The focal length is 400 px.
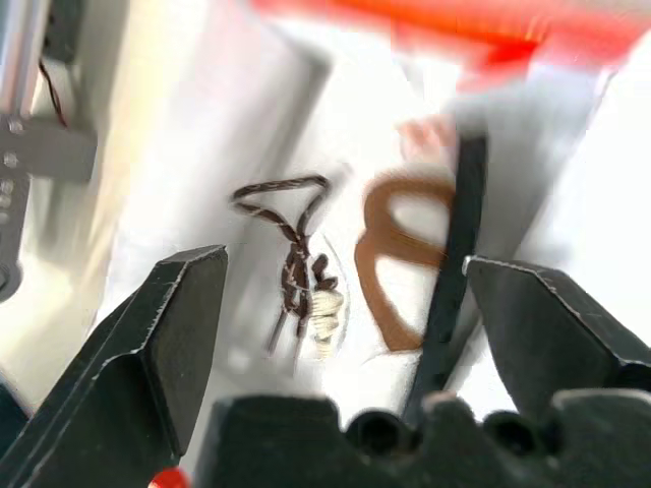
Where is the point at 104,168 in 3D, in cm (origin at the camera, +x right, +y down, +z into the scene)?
(-16.1, -5.5, 29.3)

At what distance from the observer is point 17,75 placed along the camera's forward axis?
0.266m

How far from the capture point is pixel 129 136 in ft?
0.925

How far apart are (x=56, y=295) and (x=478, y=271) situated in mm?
328

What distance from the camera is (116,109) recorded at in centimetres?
29.2

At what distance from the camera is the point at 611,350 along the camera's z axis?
6.1cm

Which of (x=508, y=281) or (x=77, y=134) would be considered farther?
(x=77, y=134)

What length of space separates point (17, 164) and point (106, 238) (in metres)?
0.074

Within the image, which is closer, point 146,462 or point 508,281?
point 146,462

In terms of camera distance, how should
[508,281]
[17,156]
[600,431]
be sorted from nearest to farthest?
[600,431]
[508,281]
[17,156]

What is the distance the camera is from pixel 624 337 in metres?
0.063

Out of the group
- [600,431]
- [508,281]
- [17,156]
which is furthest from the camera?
[17,156]

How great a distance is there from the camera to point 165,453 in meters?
0.068

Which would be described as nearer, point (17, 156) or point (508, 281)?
point (508, 281)

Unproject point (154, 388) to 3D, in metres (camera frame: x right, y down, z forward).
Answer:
(-0.026, 0.022, 0.061)

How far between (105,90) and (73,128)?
43mm

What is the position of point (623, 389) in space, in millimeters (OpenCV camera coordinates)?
(45, 22, 60)

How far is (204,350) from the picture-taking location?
3.16 inches

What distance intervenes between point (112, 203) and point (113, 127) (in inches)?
2.26

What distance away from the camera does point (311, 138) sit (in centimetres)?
19.2

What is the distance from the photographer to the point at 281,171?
19.6cm

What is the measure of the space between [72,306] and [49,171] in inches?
3.99
